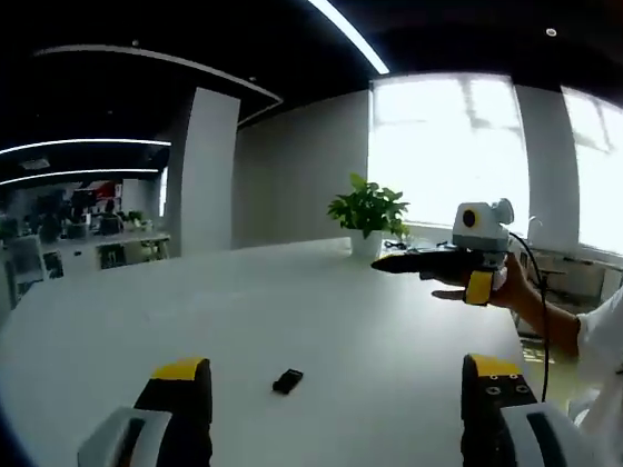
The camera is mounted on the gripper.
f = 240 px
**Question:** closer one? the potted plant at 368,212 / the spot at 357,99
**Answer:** the potted plant at 368,212

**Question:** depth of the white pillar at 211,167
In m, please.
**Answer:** 2.87 m

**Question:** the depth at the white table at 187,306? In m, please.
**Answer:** 0.42 m

